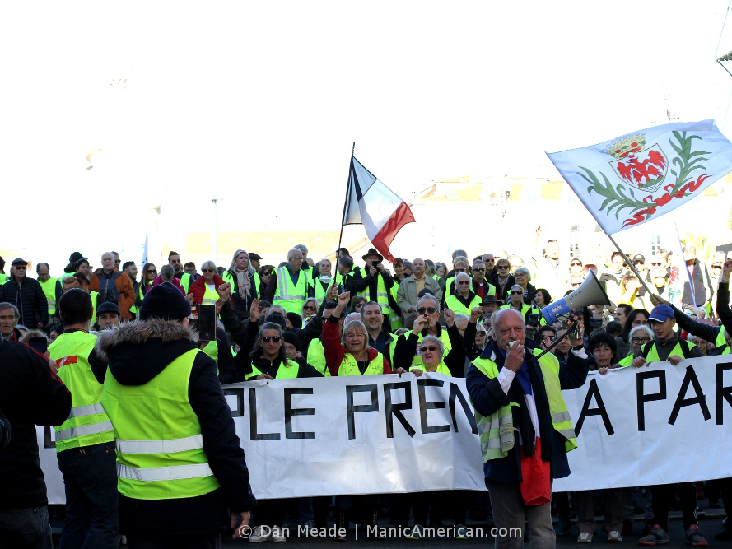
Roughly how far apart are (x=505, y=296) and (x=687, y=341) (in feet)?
15.1

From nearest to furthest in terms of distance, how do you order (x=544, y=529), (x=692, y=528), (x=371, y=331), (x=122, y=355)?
(x=122, y=355) < (x=544, y=529) < (x=692, y=528) < (x=371, y=331)

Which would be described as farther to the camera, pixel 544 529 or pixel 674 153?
pixel 674 153

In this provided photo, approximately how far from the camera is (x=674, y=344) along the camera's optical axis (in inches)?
390

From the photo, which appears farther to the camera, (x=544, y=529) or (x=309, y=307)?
(x=309, y=307)

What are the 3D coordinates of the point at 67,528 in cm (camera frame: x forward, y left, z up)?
(725, 215, -183)

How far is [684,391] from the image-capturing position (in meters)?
9.56

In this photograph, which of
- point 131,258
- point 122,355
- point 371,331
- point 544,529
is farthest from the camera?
point 131,258

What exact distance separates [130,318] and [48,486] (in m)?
6.07

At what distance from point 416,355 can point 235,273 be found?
558 centimetres

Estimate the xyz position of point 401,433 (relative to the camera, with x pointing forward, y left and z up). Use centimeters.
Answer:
(955, -34, -151)

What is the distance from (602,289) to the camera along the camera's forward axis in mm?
7779

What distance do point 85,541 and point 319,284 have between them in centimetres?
890

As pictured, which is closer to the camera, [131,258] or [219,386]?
[219,386]

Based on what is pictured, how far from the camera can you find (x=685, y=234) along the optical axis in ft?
236

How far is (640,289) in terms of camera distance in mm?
15821

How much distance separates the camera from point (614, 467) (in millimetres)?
9503

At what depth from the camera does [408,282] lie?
14.5 metres

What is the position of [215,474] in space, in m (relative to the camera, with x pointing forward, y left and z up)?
(4.93, 0.74, -0.98)

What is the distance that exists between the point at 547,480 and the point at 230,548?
3.76 m

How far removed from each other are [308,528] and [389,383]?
1.65m

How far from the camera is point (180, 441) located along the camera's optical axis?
492 cm

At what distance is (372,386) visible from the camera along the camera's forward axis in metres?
9.62
